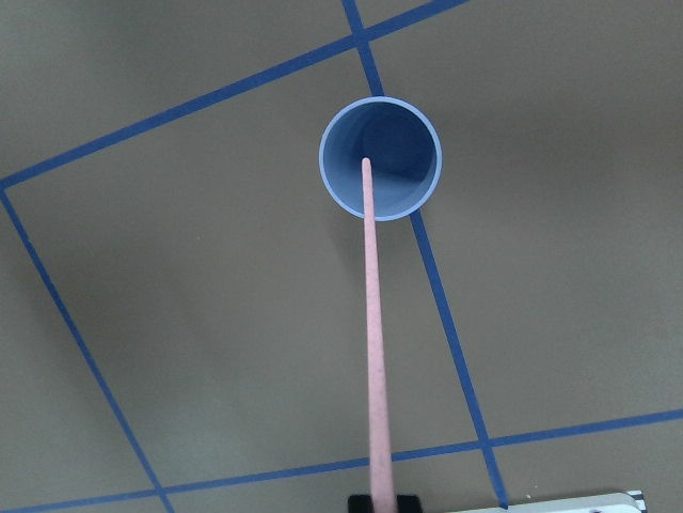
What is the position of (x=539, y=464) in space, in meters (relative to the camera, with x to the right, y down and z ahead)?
(0.195, 0.208, 0.490)

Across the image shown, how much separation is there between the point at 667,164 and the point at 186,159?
1.320ft

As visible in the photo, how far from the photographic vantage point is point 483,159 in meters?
0.40

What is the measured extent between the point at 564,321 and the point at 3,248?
22.58 inches

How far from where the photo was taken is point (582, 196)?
0.40 metres

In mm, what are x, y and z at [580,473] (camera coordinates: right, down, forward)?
(233, 215, 484)

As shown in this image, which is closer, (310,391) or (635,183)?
(635,183)

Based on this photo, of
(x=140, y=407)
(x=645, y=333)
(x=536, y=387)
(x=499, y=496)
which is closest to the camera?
(x=645, y=333)

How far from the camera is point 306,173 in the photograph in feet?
1.44

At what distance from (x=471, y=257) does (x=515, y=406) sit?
158 mm

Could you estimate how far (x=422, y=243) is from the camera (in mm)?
438

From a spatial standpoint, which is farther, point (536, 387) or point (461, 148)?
point (536, 387)

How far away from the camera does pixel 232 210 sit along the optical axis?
46.4 centimetres

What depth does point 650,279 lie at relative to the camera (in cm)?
41.0

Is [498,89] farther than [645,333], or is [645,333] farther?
[645,333]

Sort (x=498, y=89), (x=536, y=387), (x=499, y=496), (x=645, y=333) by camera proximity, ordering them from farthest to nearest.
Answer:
(x=499, y=496) > (x=536, y=387) > (x=645, y=333) > (x=498, y=89)

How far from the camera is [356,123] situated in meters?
0.36

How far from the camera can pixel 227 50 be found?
415 millimetres

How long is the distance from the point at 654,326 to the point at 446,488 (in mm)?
264

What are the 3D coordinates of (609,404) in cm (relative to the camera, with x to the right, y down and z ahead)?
(24.6, 13.8, 45.4)

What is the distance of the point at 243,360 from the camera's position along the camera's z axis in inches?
20.42

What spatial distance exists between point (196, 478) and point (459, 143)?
0.49 m

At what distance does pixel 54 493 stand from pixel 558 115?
0.74 m
